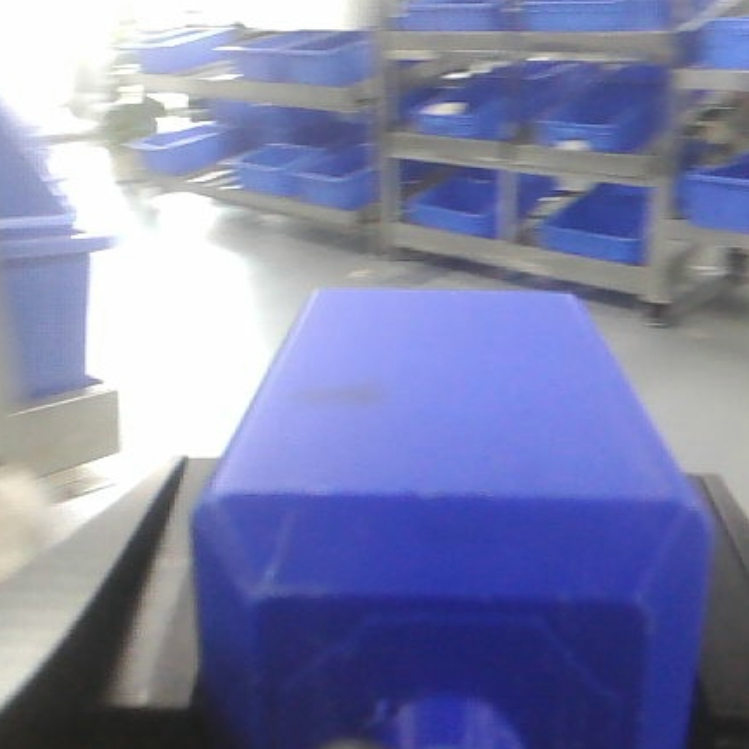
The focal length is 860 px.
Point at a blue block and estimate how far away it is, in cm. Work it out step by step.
Location: (450, 531)
Endpoints: (194, 541), (710, 541)
Span in the image = 710 − 194 = 516 px
Real span ≈ 4.6 cm
Distance = focal length × real span / span in the image = 860 × 4.6 / 516 = 7.7 cm
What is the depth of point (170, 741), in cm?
7.8
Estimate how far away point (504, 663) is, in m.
0.074
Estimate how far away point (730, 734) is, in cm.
7.5
